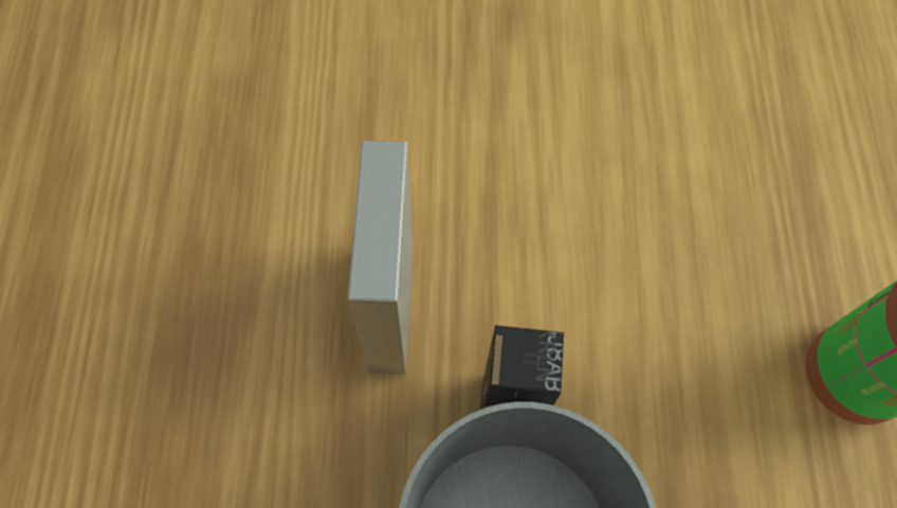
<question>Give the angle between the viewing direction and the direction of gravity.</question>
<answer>approx. 23 degrees</answer>
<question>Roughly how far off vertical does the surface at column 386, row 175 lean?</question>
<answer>approx. 90 degrees</answer>
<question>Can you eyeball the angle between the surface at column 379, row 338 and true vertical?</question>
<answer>approx. 0 degrees</answer>
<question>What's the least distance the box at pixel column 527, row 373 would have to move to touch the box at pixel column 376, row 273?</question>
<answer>approx. 4.1 cm</answer>
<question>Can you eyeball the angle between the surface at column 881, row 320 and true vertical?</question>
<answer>approx. 0 degrees</answer>
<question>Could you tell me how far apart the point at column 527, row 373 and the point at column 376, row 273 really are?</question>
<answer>approx. 7.6 cm</answer>
